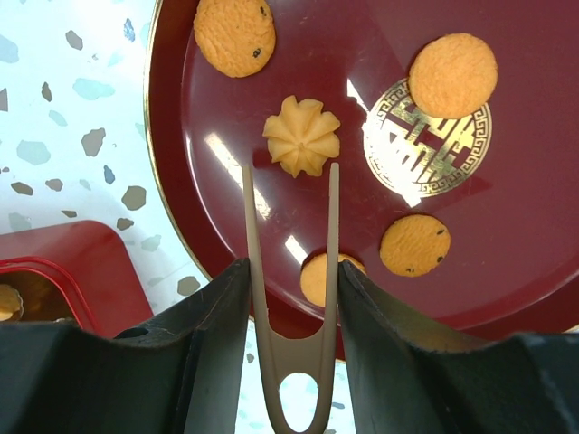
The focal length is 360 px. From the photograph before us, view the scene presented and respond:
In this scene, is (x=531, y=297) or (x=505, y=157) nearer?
(x=505, y=157)

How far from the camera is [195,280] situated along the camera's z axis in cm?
25.0

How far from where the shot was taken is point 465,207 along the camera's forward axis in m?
0.216

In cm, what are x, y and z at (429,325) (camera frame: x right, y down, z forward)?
(3.1, 2.4, 8.2)

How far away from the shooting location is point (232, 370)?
10.2 cm

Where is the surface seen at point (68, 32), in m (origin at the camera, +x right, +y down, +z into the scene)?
(-0.124, -0.104, 0.191)

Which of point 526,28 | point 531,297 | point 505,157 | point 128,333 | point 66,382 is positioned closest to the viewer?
point 66,382

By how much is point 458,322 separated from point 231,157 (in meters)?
0.191

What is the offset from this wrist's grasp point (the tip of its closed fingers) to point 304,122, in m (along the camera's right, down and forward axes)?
(0.006, -0.071, 0.041)

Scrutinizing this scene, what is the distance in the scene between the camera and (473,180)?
20.9cm

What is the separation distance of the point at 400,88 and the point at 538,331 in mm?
179

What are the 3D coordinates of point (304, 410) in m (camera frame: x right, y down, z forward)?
(0.007, 0.157, 0.296)

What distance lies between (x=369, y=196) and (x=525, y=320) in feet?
0.450

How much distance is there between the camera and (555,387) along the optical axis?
31 mm

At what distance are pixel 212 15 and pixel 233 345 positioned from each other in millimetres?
158

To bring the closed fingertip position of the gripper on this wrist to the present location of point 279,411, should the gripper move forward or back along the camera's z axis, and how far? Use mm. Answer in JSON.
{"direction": "back", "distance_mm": 24}

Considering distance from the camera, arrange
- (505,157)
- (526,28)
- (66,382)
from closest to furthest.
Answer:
(66,382), (526,28), (505,157)

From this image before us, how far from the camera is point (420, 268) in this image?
0.742 ft

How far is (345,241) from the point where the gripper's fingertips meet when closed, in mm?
86

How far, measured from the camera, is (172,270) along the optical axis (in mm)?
248

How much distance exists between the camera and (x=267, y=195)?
219mm

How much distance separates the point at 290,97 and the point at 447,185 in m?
0.105

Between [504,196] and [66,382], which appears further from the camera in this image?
[504,196]

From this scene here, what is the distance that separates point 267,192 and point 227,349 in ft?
0.439

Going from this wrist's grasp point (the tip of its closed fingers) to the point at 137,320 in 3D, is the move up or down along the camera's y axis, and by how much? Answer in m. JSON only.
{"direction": "down", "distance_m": 0.050}

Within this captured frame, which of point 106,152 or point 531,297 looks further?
point 531,297

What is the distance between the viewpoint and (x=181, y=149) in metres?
0.204
